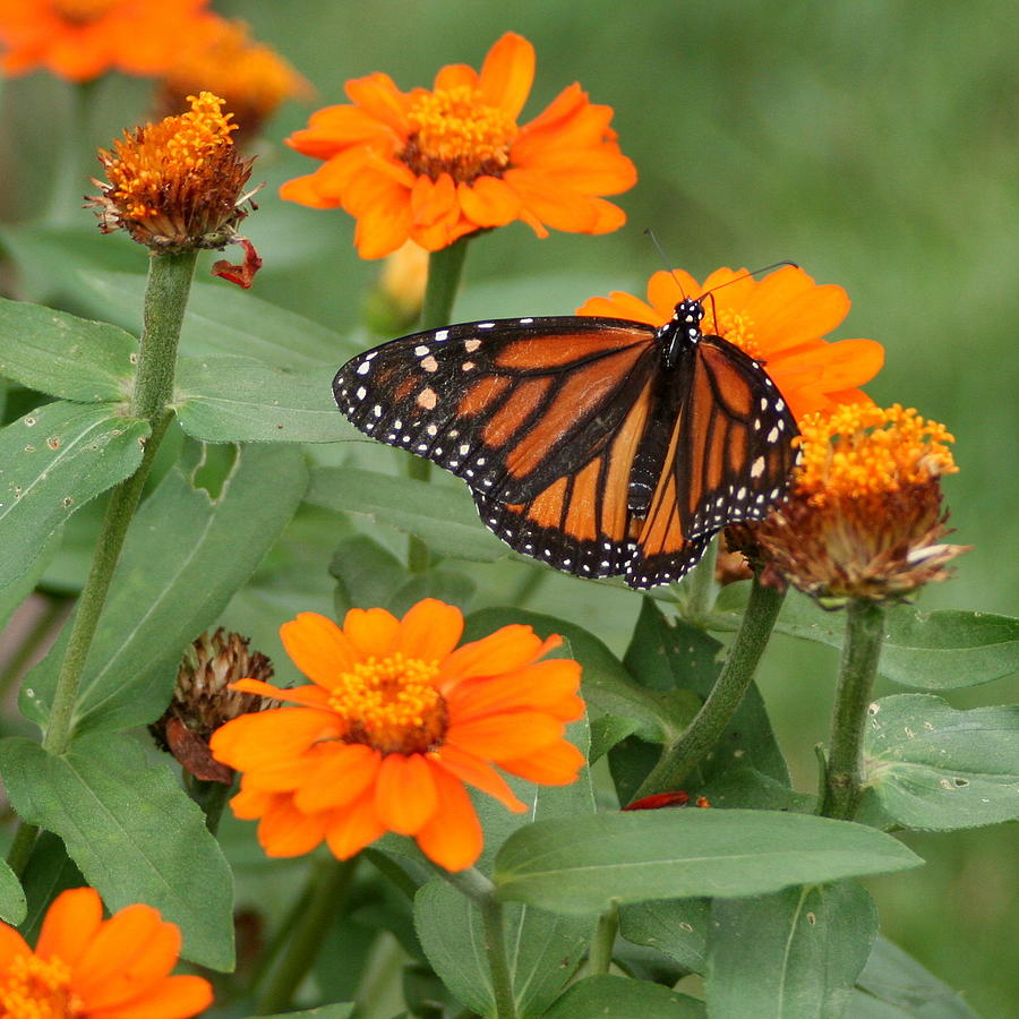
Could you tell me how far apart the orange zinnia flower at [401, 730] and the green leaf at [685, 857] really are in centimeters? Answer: about 4.7 centimetres
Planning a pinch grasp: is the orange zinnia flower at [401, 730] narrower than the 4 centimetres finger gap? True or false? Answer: false
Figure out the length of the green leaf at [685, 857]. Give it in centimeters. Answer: about 6.2 centimetres
